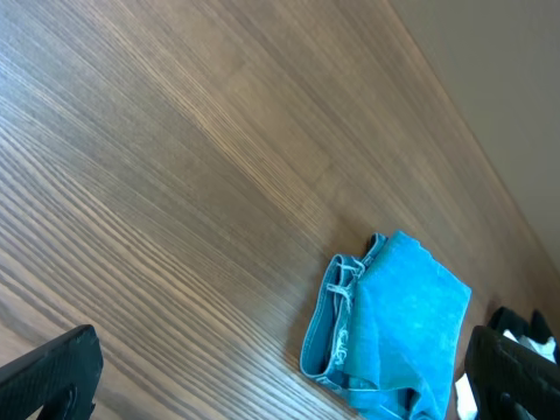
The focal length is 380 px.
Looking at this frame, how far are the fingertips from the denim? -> ~0.393 metres.
